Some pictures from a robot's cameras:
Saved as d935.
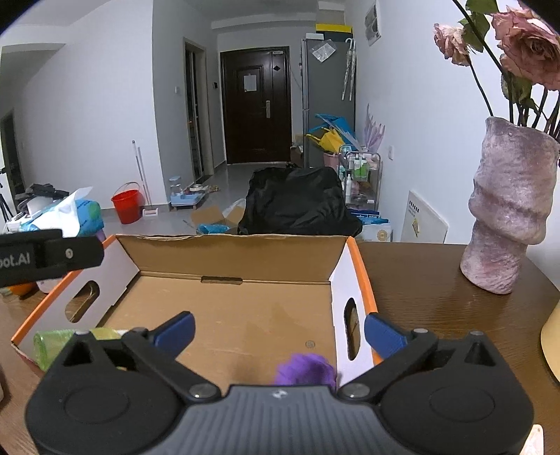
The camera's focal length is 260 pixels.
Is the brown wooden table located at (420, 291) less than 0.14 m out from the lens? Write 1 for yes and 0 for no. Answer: 0
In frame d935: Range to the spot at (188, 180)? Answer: Depth: 3.08 m.
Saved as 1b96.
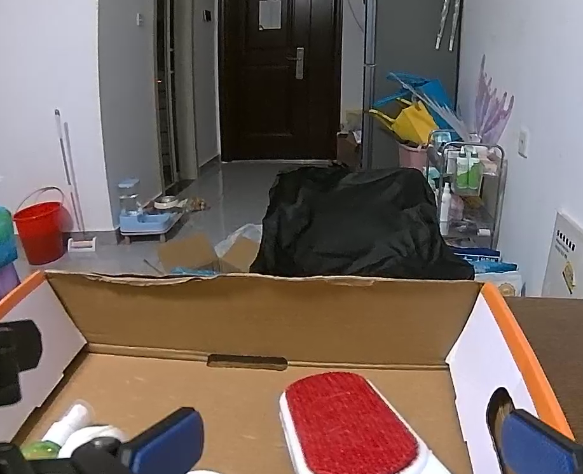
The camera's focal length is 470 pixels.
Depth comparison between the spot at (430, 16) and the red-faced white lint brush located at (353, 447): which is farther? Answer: the spot at (430, 16)
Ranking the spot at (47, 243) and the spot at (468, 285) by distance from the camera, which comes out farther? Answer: The spot at (47, 243), I'd say.
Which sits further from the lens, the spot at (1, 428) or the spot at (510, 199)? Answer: The spot at (510, 199), it's more distant.
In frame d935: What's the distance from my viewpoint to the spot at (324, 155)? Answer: 2.48 m.
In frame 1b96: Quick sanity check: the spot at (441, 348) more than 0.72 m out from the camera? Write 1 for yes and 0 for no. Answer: 0
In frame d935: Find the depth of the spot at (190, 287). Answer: Roughly 0.33 m from the viewpoint.
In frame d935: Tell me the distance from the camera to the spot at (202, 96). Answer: Close to 3.25 m.
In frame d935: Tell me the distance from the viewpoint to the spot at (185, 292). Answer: Close to 0.32 m.
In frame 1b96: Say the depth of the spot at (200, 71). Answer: The depth is 4.07 m.
